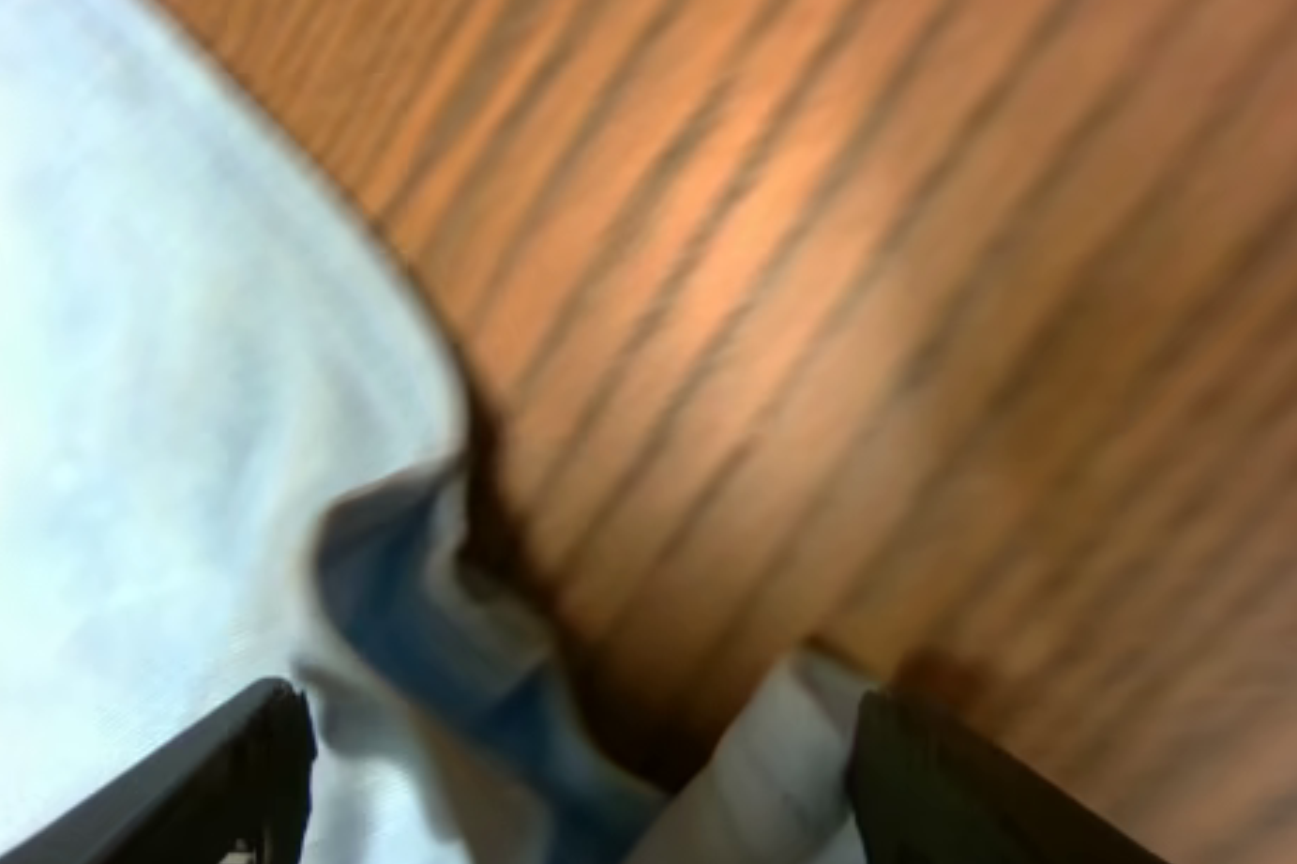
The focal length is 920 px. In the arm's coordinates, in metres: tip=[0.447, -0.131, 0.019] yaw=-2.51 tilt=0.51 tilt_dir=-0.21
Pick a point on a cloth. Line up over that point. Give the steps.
Cloth: at (71, 485)
Going straight down, the gripper lands at: (651, 650)
Gap right in the picture ≈ -0.106 m
Gap up in the picture ≈ 0.014 m
Picture right, in the arm's axes = (cos(yaw), sin(yaw)) = (cos(-2.51), sin(-2.51)) = (-0.807, -0.590)
Picture up, in the arm's axes = (-sin(yaw), cos(yaw)) = (0.590, -0.807)
Move = gap right × picture right + gap up × picture up = -0.106 × (-0.807, -0.590) + 0.014 × (0.590, -0.807) = (0.094, 0.051) m
New position = tip + move = (0.447, -0.131) + (0.094, 0.051) = (0.541, -0.080) m
Length of the move = √(0.094² + 0.051²) = 0.107 m
Lined up to begin with (within 0.02 m)? 0.107 ≥ 0.02, so no
